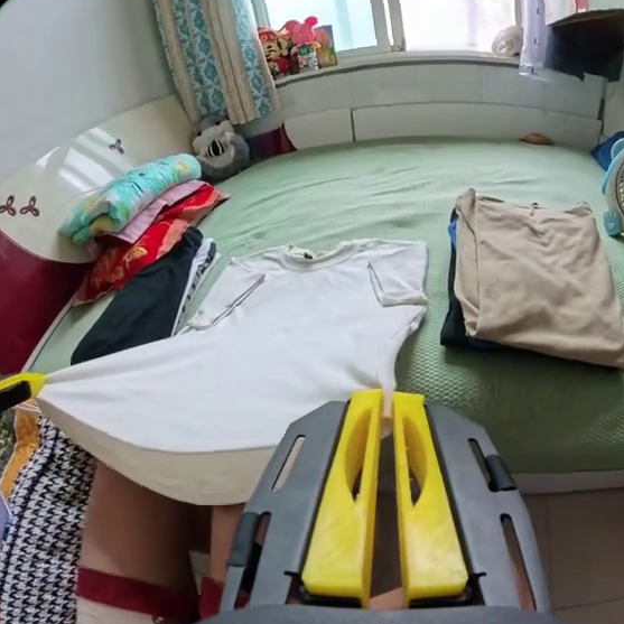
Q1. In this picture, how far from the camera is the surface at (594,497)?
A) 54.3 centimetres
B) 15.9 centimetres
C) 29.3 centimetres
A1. A

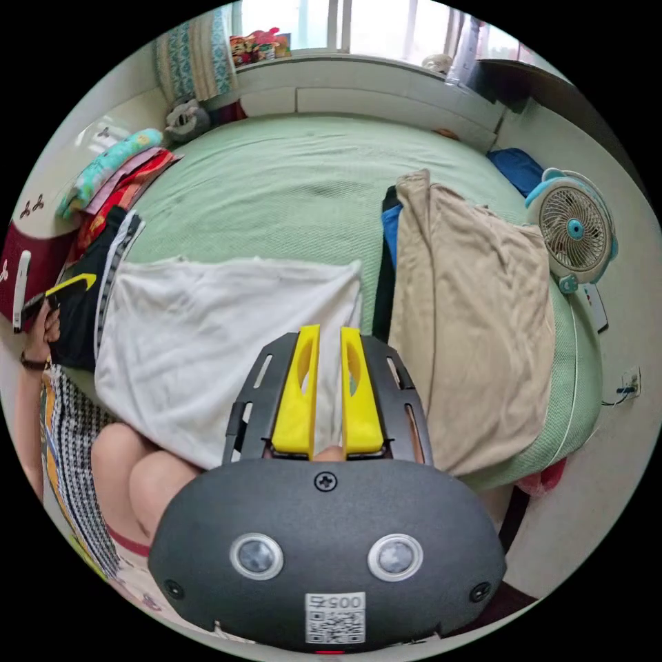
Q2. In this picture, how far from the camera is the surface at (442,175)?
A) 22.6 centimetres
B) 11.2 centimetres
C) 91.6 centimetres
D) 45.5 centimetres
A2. D

